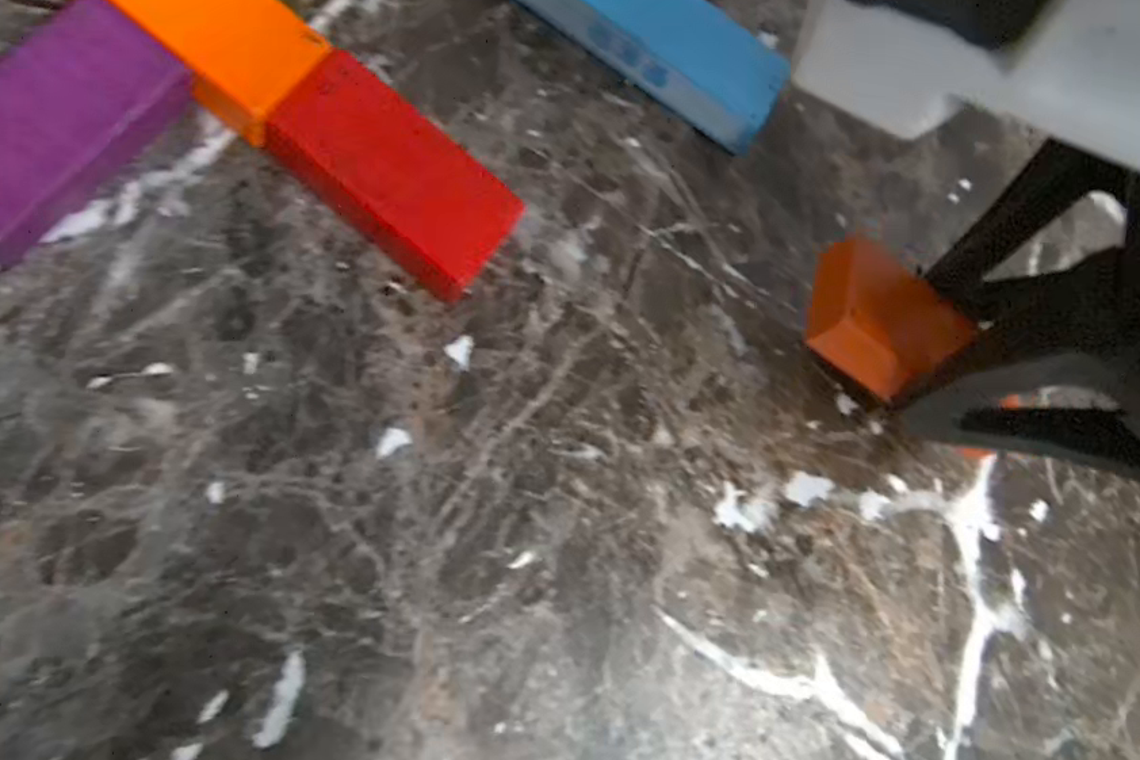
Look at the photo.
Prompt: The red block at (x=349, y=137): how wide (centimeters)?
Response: roughly 3.1 cm

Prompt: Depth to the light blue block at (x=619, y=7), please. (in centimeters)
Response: The camera is 26.1 cm from the light blue block at (x=619, y=7).

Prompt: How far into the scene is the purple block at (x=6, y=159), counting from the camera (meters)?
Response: Its depth is about 0.196 m.

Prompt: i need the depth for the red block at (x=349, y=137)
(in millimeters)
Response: 222 mm.

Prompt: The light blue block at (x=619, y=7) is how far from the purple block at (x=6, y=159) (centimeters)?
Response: That's roughly 16.2 cm.

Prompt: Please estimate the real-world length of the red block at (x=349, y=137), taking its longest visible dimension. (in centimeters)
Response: My estimate is 6.1 cm.

